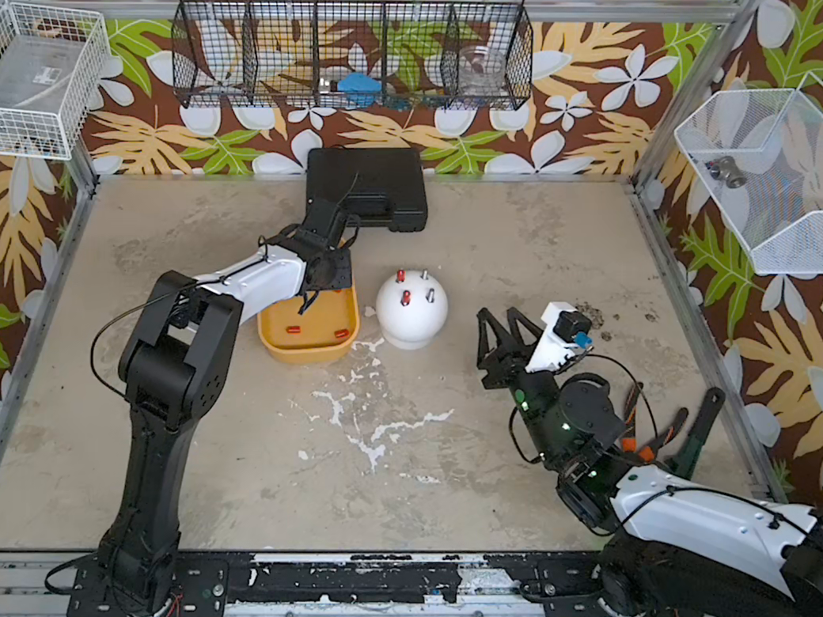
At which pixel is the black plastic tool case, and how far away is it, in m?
(345, 185), 1.158 m
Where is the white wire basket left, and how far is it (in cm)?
(39, 94), 83.4 cm
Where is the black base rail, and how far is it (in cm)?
(202, 587), 75.4 cm
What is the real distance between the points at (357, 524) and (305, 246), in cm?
39.6
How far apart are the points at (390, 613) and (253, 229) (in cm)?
68.0
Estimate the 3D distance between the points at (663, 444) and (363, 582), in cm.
48.7
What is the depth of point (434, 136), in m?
1.181
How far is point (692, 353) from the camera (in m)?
0.993
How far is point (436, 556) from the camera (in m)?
0.785
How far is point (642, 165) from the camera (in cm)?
124.2
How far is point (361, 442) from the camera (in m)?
0.882
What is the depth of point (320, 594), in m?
0.758
